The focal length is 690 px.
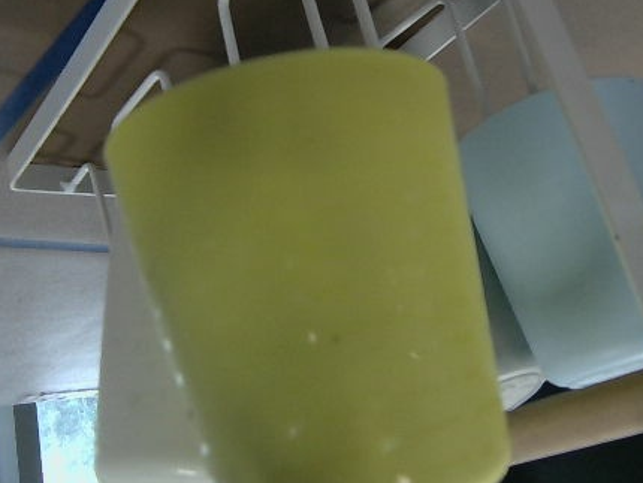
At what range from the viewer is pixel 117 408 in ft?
0.58

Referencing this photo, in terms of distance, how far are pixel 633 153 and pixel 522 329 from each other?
66 mm

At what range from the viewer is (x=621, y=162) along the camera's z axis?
0.17 metres

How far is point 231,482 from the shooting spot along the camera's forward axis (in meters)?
0.14

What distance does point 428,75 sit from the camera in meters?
0.15

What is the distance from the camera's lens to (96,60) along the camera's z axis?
24.7 cm

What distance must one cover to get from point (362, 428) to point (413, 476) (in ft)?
0.04

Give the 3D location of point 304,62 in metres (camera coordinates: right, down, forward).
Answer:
(-0.003, -0.035, 0.134)

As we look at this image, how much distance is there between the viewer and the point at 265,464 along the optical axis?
0.447ft

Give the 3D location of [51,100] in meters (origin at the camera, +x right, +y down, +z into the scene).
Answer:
(-0.105, -0.055, 0.275)

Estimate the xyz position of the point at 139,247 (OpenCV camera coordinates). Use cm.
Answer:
(-3.9, 0.1, 15.2)

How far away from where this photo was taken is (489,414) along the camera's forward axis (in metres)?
0.15

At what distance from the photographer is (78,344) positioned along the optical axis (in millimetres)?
621

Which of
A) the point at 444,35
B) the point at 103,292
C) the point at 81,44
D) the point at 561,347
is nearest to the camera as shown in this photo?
the point at 561,347

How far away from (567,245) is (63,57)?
192 mm

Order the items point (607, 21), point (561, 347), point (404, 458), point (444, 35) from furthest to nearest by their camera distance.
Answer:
point (607, 21)
point (444, 35)
point (561, 347)
point (404, 458)

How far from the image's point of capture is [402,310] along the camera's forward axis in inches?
5.32

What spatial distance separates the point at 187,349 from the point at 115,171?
0.04 meters

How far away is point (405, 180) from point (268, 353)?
4.4 centimetres

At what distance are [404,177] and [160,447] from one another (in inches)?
3.40

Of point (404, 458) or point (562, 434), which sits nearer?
point (404, 458)

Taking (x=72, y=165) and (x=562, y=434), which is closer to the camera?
(x=562, y=434)

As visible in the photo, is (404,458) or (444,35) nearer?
(404,458)
